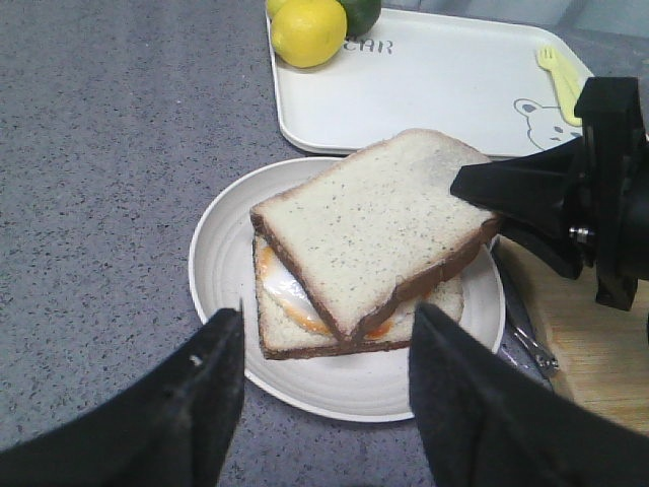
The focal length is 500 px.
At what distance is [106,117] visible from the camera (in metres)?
0.406

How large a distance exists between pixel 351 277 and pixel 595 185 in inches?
5.01

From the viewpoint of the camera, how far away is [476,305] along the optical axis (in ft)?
1.074

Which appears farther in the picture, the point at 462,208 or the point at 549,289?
the point at 549,289

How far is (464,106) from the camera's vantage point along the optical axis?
0.511m

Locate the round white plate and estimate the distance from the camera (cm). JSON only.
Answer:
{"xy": [218, 275], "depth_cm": 31.3}

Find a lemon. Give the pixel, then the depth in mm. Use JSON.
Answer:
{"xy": [306, 30], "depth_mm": 464}

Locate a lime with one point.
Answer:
(360,11)

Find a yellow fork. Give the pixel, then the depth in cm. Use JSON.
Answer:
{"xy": [553, 66], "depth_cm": 59.3}

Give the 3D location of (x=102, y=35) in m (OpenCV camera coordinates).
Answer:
(-0.215, -0.180, 0.486)

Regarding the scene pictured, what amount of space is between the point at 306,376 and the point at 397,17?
1.576 feet

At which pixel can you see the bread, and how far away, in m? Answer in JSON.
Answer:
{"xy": [375, 224], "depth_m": 0.294}

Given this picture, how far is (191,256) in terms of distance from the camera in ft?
0.974

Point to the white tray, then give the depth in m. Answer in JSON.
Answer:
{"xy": [426, 82], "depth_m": 0.529}

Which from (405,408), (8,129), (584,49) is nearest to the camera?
(405,408)

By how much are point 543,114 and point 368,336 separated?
0.360 m

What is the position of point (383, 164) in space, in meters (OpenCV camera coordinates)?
(0.038, -0.037, 0.325)

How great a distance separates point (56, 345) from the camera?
27.3 cm

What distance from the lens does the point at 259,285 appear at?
0.301 meters

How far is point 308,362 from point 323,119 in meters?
0.240

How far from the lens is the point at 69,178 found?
35.5 cm

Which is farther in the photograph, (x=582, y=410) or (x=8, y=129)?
(x=8, y=129)

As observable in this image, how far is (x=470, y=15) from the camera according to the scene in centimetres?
68.3
